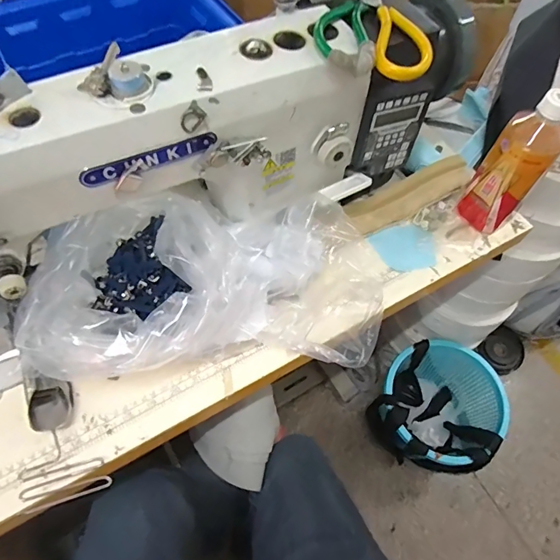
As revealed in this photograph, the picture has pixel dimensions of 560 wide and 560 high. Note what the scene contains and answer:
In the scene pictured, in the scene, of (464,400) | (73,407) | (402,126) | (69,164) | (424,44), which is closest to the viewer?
(69,164)

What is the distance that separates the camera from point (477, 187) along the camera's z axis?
20.78 inches

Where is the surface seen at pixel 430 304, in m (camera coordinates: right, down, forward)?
(0.324, 0.053, 0.895)

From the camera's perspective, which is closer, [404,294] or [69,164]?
[69,164]

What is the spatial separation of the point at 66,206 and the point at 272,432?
0.43 m

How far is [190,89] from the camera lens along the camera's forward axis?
0.36 metres

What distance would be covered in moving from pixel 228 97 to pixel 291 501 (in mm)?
491

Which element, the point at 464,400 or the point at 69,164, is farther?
the point at 464,400

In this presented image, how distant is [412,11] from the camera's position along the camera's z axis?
0.46 metres

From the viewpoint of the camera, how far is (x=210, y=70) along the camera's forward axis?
37.2 cm

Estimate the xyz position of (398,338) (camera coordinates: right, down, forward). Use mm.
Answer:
(294, 146, 1033)

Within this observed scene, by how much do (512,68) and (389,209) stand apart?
26.4cm

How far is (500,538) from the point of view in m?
0.94

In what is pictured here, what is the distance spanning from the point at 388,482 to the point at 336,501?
55.5cm

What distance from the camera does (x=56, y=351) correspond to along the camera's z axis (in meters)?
0.39

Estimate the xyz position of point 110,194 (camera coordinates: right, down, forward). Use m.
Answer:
(-0.149, -0.075, 0.380)

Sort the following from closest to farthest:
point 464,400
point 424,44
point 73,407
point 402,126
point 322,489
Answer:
point 424,44 → point 73,407 → point 402,126 → point 322,489 → point 464,400

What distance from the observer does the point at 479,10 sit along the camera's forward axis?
0.91 m

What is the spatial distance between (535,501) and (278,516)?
2.555ft

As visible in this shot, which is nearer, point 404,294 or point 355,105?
point 355,105

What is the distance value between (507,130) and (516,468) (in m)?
0.90

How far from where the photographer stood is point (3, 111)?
0.33m

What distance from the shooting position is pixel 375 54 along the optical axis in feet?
1.25
